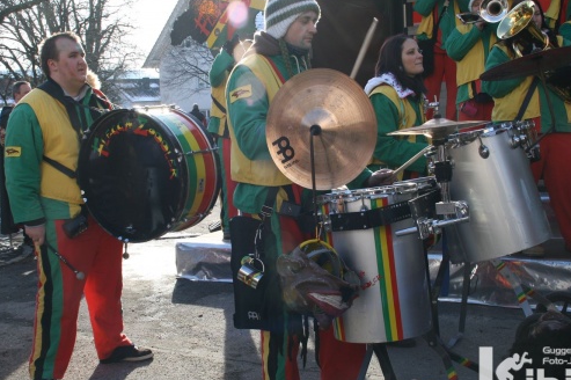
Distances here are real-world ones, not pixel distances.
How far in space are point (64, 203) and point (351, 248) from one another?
6.15ft

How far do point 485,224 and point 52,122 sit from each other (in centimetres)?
244

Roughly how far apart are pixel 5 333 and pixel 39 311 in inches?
56.7

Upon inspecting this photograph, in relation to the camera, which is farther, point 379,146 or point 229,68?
point 229,68

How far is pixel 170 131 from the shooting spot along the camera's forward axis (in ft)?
13.1

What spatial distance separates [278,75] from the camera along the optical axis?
3.25 m

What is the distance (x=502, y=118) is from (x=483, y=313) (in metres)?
1.42

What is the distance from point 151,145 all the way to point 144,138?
0.06 m

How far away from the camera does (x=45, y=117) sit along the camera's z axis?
3.85 metres

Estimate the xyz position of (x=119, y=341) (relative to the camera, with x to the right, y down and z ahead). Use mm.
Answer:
(-1070, 977, 4333)

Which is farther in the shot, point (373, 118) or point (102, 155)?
point (102, 155)

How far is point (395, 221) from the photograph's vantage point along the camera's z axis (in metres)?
2.82

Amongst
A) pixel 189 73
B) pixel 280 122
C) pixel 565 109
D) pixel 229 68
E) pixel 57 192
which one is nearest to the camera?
pixel 280 122

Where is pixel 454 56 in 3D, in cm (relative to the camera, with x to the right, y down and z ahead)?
(149, -118, 602)

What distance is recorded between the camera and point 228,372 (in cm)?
410

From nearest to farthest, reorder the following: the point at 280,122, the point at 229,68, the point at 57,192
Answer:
1. the point at 280,122
2. the point at 57,192
3. the point at 229,68

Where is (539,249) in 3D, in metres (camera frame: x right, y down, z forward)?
(1.87, 0.44, 5.02)

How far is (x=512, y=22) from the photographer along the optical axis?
434 centimetres

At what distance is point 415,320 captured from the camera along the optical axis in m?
2.90

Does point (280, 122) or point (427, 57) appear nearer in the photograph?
point (280, 122)

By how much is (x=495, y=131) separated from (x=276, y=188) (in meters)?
1.05

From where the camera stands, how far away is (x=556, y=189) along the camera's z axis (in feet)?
16.2

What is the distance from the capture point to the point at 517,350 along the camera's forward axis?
3.02 metres
